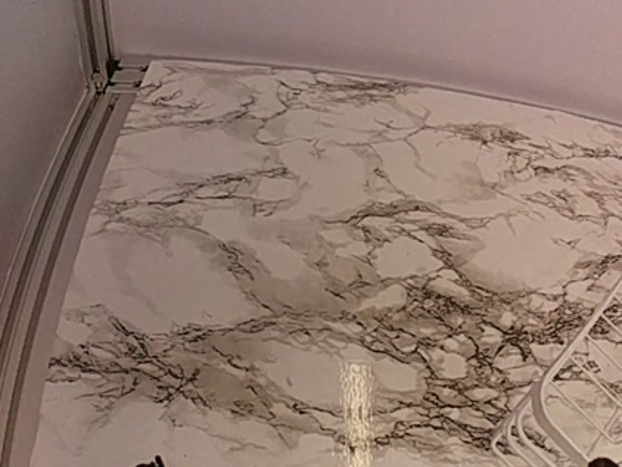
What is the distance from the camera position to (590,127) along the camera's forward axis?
561mm

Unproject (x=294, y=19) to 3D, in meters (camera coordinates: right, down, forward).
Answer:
(-0.022, -0.232, 0.510)

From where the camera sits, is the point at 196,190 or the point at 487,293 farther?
the point at 196,190

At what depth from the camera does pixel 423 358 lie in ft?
1.15

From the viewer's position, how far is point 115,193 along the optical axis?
40.8cm

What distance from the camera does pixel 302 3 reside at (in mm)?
494

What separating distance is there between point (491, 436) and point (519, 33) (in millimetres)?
436

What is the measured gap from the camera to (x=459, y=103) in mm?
540

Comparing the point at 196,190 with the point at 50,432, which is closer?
the point at 50,432

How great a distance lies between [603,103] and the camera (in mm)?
572

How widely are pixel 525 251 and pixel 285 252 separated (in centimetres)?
21.6

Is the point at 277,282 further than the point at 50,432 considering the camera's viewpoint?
Yes

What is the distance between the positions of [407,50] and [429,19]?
0.05m

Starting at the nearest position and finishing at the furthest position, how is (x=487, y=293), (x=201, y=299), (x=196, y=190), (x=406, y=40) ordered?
(x=201, y=299), (x=487, y=293), (x=196, y=190), (x=406, y=40)

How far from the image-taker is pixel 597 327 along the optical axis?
38.0 cm

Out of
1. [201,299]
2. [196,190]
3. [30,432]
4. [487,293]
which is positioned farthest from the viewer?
[196,190]

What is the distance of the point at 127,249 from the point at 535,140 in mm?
443

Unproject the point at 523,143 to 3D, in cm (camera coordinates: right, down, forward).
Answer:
(23.7, -10.2, 51.5)

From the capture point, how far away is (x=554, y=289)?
400mm

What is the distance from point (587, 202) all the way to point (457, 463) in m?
0.32

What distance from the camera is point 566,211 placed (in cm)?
46.1

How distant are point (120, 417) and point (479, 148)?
421mm

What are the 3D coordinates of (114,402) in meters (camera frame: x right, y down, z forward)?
(-0.134, 0.112, 0.304)
